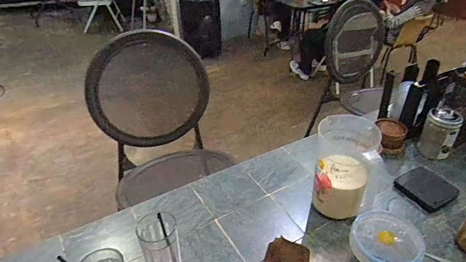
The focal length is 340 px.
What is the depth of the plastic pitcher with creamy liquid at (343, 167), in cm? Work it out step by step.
Opposite edges: (351, 114), (343, 219)
Physical span ≈ 23.5 cm
Apparent span = √((351 − 343)² + (219 − 114)²) = 105 px
Distance from the camera = focal length × physical span / apparent span = 340 × 23.5 / 105 = 76.1 cm
